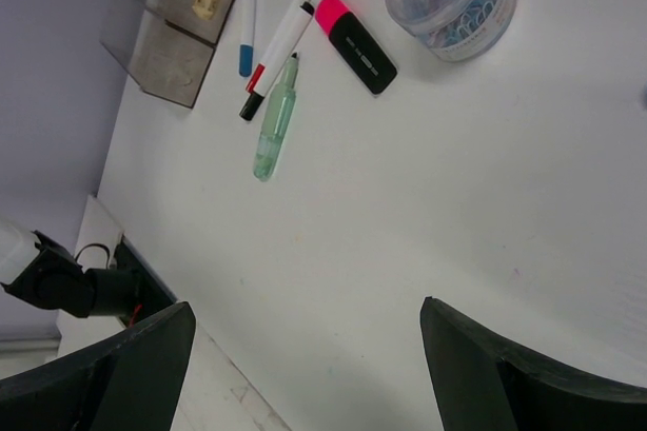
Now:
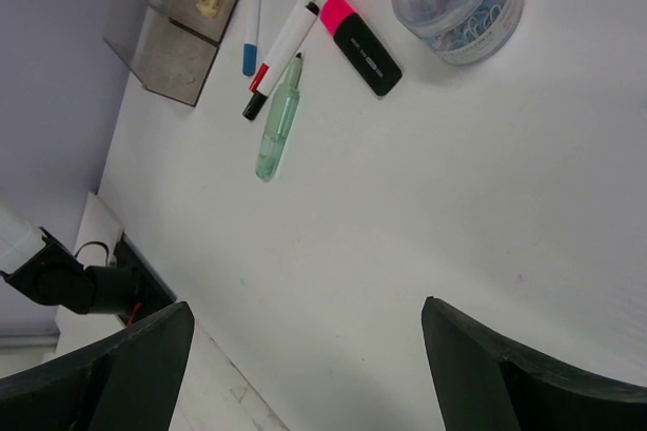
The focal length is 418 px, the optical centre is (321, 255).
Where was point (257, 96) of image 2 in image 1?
[254, 96]
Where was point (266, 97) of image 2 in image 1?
[262, 97]
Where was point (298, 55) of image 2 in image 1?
[294, 55]
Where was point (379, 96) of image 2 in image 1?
[375, 94]
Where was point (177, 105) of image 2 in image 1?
[175, 107]
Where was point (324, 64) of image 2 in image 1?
[319, 64]
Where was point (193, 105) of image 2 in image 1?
[190, 107]
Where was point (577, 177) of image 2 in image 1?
[572, 171]
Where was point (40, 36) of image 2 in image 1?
[38, 40]
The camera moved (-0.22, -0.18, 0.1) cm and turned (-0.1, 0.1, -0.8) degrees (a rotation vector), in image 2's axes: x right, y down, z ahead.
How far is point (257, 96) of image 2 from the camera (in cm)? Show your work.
Same point in image 1: (254, 96)
Lens distortion: small
Without the rotation = (254, 96) rotated by (0.1, -0.1, 0.8) degrees = (255, 94)
Parallax in x = 255 − 257 = -2 px, too small to triangulate
Estimated depth ≈ 40.7 cm
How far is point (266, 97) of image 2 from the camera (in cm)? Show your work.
Same point in image 1: (262, 97)
Lens distortion: small
Without the rotation = (262, 97) rotated by (0.1, -0.1, 0.8) degrees = (263, 95)
Parallax in x = 263 − 266 = -3 px, too small to triangulate
Estimated depth ≈ 40.7 cm
